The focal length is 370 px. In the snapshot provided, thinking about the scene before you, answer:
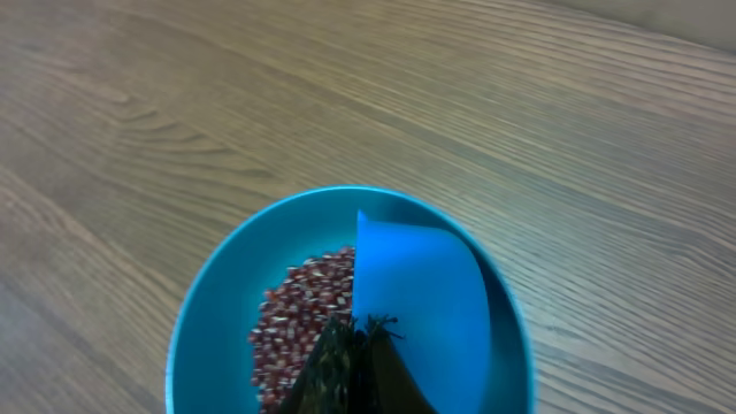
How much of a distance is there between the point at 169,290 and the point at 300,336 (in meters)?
0.148

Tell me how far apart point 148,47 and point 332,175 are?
25.7 centimetres

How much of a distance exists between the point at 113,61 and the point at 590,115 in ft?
1.512

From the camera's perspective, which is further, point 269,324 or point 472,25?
point 472,25

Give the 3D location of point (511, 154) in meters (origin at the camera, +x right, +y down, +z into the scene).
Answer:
(0.115, -0.040, 0.291)

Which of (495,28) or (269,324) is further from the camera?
(495,28)

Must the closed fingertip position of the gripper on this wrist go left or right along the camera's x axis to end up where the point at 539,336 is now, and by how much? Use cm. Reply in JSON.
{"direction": "right", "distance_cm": 11.8}

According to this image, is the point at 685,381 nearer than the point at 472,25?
Yes

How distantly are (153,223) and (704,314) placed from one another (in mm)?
414

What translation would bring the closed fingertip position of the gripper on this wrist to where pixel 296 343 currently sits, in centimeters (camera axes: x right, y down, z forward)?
(-3.9, 4.5, 11.9)

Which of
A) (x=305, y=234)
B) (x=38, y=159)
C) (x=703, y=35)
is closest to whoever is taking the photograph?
(x=305, y=234)

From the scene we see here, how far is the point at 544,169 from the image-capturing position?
283 mm

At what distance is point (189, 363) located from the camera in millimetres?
186

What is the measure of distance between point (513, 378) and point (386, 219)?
98 millimetres

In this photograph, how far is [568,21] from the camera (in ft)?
1.052

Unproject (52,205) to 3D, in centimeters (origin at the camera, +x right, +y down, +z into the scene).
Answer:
(-29.1, 0.0, 34.4)

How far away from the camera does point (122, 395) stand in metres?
0.280

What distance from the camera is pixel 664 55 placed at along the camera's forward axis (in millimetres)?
297

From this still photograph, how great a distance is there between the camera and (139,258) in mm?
313

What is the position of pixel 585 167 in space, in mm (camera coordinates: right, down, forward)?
(167, -29, 279)

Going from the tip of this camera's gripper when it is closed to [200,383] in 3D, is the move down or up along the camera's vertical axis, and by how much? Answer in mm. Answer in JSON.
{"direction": "down", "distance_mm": 57}

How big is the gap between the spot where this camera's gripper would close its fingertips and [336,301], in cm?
12.6

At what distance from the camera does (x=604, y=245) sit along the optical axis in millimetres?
260

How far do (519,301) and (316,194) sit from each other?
16.3 centimetres

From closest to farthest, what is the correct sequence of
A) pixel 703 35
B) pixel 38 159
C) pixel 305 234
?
pixel 305 234, pixel 703 35, pixel 38 159

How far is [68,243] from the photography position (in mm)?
329

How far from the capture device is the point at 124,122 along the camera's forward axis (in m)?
0.362
